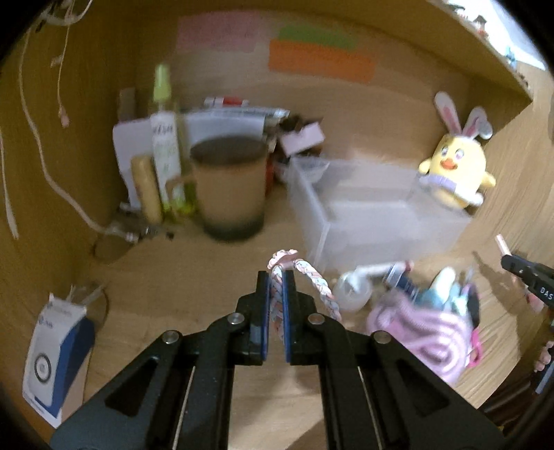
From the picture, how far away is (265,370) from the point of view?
148mm

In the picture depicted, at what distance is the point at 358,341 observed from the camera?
0.216 feet

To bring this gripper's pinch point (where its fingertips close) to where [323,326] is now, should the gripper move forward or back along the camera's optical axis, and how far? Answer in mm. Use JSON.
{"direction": "back", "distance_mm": 60}

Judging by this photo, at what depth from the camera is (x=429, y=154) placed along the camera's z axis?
42.9 cm

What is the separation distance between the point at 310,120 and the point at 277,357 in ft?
1.129

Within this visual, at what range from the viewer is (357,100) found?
1.162 feet

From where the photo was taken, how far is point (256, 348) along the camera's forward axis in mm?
63

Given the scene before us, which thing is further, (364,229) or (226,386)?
(364,229)

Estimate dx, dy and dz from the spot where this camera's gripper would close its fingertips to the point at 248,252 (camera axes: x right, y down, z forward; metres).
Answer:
(-0.033, 0.000, 0.126)

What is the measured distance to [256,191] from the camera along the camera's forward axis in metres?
0.239

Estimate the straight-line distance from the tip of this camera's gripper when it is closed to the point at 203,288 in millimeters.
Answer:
115

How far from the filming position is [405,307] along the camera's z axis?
0.526 feet

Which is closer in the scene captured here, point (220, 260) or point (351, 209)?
point (220, 260)

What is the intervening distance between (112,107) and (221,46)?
0.705 feet

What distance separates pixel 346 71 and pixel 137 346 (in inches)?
20.35

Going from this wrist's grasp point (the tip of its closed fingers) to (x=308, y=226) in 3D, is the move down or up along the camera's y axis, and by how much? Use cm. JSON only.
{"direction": "up", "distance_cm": 3.2}

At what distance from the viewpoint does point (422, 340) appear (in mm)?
133

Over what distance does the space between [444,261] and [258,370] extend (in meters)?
0.304

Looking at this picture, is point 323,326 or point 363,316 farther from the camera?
point 363,316

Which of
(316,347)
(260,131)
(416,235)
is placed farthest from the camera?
(260,131)

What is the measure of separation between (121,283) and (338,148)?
1.471 feet

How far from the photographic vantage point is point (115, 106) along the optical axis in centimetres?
23.5

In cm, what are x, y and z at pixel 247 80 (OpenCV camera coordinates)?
(-5.2, -26.0, 32.1)

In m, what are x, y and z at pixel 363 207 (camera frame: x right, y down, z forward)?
(0.153, -0.030, 0.352)

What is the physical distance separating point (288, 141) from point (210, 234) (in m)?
0.193

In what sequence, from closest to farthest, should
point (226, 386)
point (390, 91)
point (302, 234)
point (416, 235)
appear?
point (226, 386), point (416, 235), point (302, 234), point (390, 91)

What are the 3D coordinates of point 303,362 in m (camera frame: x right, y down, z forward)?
(0.010, 0.049, 0.064)
